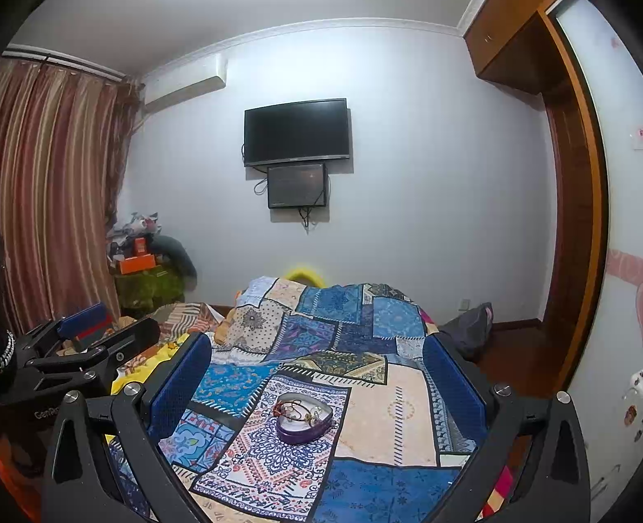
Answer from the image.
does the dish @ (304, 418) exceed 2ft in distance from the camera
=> no
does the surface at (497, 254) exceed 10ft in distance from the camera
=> no
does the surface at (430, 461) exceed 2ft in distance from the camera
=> no
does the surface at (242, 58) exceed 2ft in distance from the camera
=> yes
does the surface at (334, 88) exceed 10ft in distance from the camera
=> no
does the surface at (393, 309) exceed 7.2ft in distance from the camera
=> no
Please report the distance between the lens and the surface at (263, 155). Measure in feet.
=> 5.2
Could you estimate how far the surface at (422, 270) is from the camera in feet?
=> 5.5
